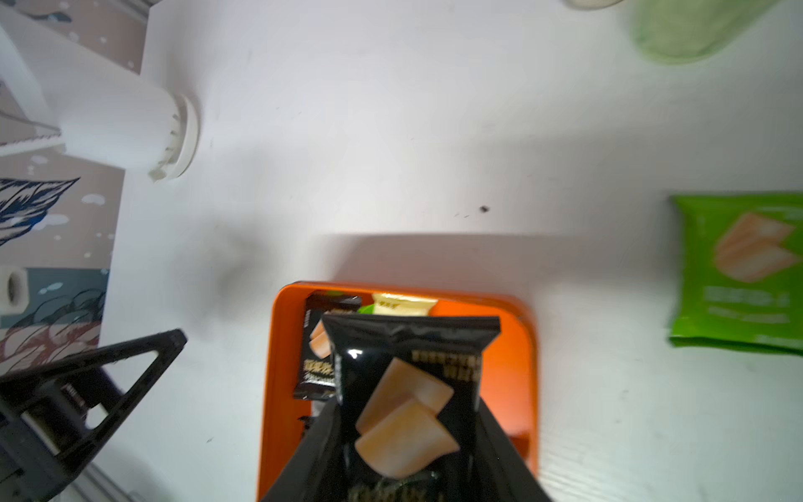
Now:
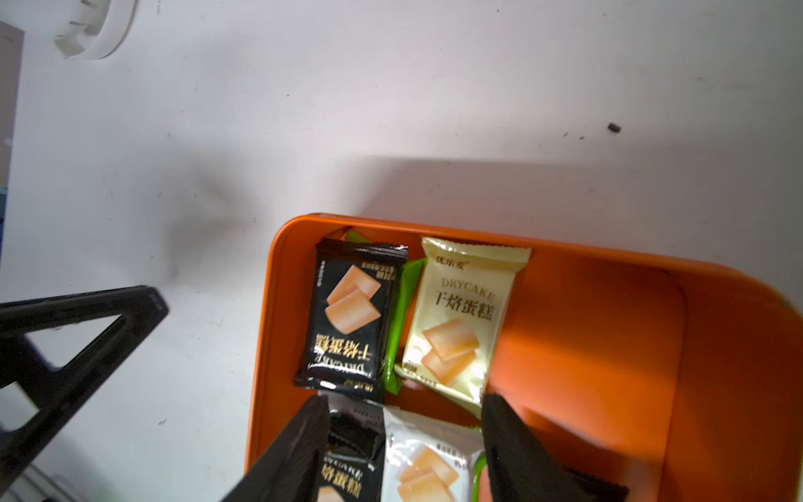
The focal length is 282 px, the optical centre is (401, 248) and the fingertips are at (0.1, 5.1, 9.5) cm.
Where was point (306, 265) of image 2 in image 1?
[298, 313]
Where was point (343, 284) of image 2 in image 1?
[321, 325]
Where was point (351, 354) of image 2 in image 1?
[326, 372]
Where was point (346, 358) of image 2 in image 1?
[323, 375]
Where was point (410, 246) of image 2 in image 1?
[362, 297]
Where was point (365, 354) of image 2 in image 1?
[335, 371]
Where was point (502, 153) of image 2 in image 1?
[421, 228]
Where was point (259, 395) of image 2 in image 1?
[268, 411]
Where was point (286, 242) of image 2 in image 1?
[283, 300]
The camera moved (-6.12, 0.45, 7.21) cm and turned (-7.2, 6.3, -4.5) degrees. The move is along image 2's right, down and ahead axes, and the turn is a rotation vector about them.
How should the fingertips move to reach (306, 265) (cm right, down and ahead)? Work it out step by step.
Match in image 1: (298, 313)
Lens distortion: small
Without the rotation = (298, 313) rotated by (7.2, -6.3, 4.5) degrees = (260, 269)
Parallax in x = 260 − 306 = -46 px
Pixels from centre = 260 − 401 = -141 px
Depth = (focal length × move right − pixels from centre × move ahead) / parallax = (282 × (-6.12) − (-141) × 7.21) / (-46) = (-1725.84 − (-1016.61)) / (-46) = -709.23 / (-46) = 15.4 cm
Right of the camera = (x − centre x) × depth / focal length = (306 − 401) × 15.4 / 282 = -5.2 cm
Down from the camera = (y − centre y) × depth / focal length = (265 − 248) × 15.4 / 282 = 0.9 cm
From the fingertips = (right, down, depth) − fingertips = (-5.2, 0.9, 15.4) − (0.1, 5.1, 9.5) = (-5.3, -4.2, 5.9) cm
Would closing now pinch that exact spot? no
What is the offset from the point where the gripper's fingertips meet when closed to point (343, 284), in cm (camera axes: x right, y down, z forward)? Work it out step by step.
Match in image 1: (321, 325)
Lens distortion: small
Without the rotation = (321, 325) rotated by (7.2, -6.3, 4.5) degrees = (284, 282)
Parallax in x = 284 − 343 = -59 px
Pixels from centre = 284 − 401 = -117 px
Depth = (focal length × move right − pixels from centre × move ahead) / parallax = (282 × (-6.12) − (-117) × 7.21) / (-59) = (-1725.84 − (-843.57)) / (-59) = -882.27 / (-59) = 15.0 cm
Right of the camera = (x − centre x) × depth / focal length = (343 − 401) × 15.0 / 282 = -3.1 cm
Down from the camera = (y − centre y) × depth / focal length = (284 − 248) × 15.0 / 282 = 1.9 cm
From the fingertips = (right, down, depth) − fingertips = (-3.1, 1.9, 15.0) − (0.1, 5.1, 9.5) = (-3.2, -3.2, 5.5) cm
Would closing now pinch that exact spot? no
